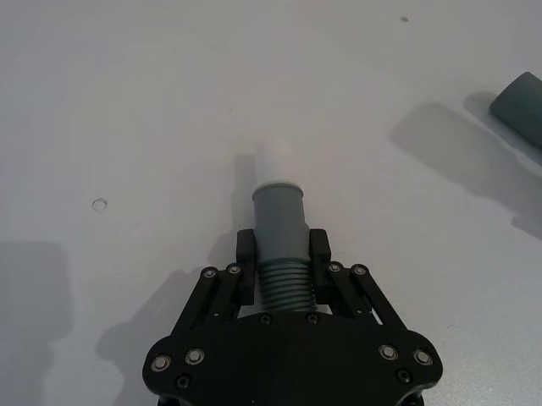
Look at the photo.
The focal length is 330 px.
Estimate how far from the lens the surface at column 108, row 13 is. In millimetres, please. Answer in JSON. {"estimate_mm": 221}
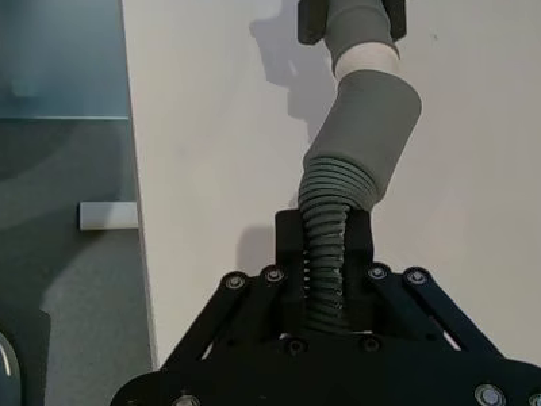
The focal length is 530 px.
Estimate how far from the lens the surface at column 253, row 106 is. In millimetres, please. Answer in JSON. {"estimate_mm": 370}
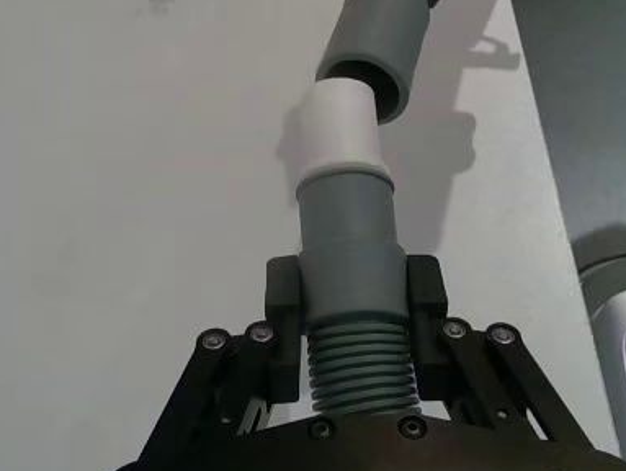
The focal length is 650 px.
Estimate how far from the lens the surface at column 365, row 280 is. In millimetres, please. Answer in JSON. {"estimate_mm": 165}
